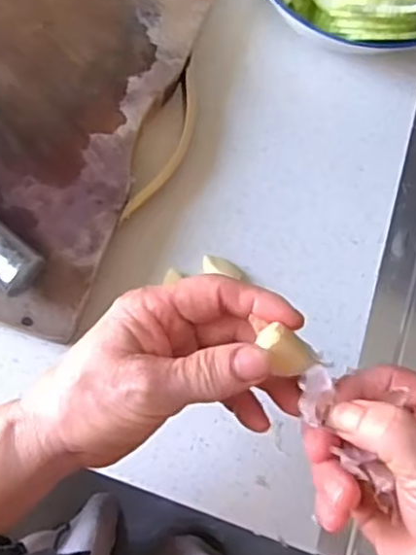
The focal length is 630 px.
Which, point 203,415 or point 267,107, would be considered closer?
point 203,415

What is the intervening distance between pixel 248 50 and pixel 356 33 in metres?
0.081

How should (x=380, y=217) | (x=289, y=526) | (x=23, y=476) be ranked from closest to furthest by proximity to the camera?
(x=23, y=476) → (x=289, y=526) → (x=380, y=217)

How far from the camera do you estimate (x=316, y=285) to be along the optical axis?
44.8cm

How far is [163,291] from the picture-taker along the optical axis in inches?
11.56

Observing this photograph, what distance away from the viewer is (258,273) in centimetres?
44.7

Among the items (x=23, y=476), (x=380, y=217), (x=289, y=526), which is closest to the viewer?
(x=23, y=476)

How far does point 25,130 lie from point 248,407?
0.235 metres

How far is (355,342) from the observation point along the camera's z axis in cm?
44.3

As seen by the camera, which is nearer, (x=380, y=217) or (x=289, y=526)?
(x=289, y=526)

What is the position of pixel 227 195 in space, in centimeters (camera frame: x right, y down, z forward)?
(1.2, -5.9, 46.0)

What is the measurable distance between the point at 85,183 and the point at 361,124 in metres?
0.215

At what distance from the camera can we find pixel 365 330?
44.7 cm

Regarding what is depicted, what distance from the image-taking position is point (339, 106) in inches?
19.37

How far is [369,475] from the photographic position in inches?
11.32

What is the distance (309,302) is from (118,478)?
17.4 cm

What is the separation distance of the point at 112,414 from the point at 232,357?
0.059 meters

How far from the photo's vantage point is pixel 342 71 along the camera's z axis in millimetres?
500

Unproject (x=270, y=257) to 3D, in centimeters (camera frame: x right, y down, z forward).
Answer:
(4.1, -1.5, 45.1)

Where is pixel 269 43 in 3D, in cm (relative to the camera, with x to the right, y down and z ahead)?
(4.5, -18.1, 49.6)

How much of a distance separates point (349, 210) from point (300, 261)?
0.176 ft

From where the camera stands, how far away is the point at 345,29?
454 millimetres
